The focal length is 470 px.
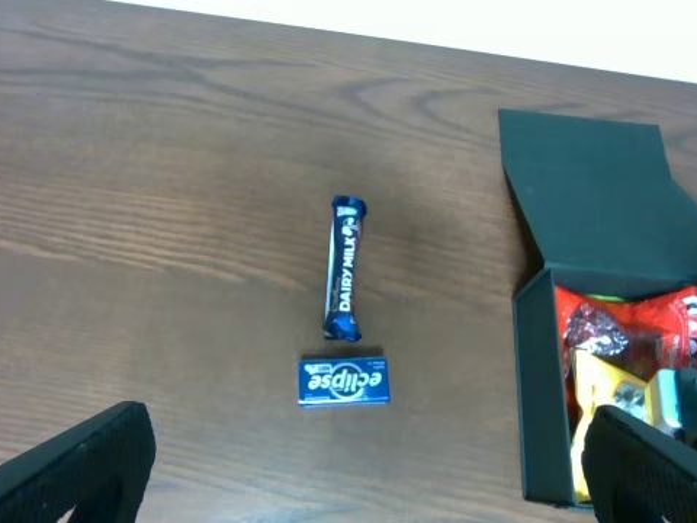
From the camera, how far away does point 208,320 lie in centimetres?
44.1

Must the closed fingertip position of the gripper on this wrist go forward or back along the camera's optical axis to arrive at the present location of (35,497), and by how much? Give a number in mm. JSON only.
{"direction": "back", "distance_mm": 30}

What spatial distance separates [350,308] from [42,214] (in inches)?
12.75

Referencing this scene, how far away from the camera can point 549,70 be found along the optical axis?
1.933 feet

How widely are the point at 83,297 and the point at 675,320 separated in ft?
1.725

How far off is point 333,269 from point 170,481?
8.83 inches

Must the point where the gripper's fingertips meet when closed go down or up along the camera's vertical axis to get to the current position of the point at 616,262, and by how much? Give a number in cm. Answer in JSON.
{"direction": "up", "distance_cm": 3.3}

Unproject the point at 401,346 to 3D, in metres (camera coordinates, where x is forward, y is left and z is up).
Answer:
(0.438, -0.050, -0.079)

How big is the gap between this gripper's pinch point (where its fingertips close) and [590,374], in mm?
333

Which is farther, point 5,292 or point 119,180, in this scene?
point 119,180

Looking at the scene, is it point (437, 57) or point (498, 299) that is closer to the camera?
point (498, 299)

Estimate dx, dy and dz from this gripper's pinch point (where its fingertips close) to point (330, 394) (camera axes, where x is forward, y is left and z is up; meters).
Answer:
(0.301, 0.017, -0.077)

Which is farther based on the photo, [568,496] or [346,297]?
[346,297]

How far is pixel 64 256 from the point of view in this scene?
46.0 centimetres

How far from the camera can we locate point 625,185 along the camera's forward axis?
1.653 feet

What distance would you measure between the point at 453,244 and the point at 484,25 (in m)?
0.291

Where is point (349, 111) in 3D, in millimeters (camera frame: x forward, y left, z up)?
(547, -1, 174)

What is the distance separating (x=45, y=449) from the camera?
0.237 feet

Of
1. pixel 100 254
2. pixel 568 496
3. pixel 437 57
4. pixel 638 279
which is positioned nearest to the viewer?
pixel 568 496

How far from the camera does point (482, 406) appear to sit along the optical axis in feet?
1.377

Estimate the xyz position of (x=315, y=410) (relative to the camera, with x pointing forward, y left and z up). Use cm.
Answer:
(41.2, 2.8, -13.0)

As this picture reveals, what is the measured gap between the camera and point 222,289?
17.85 inches

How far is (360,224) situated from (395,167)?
9.5 centimetres

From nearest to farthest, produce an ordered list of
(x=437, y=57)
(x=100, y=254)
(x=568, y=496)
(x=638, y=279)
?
1. (x=568, y=496)
2. (x=638, y=279)
3. (x=100, y=254)
4. (x=437, y=57)

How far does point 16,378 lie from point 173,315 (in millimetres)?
138

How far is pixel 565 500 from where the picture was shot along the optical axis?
325 millimetres

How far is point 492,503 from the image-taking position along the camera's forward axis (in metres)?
0.388
